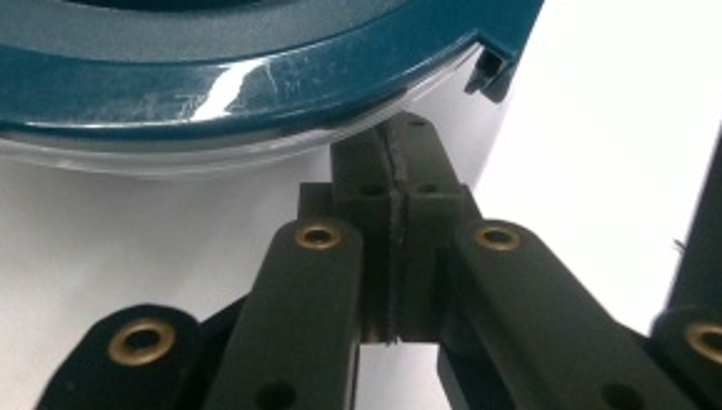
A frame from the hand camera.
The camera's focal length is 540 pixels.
Let me know the depth of pixel 688,246. Give it in cm. Answer: 25.2 cm
For the log: distance between pixel 688,246 and pixel 515,226? Give it in cm. Answer: 21.2 cm
Please report the distance between the lens and pixel 515,226. Give it in cm. Answer: 8.2 cm
closer to camera: pixel 575,86 or pixel 296,293? Answer: Pixel 296,293
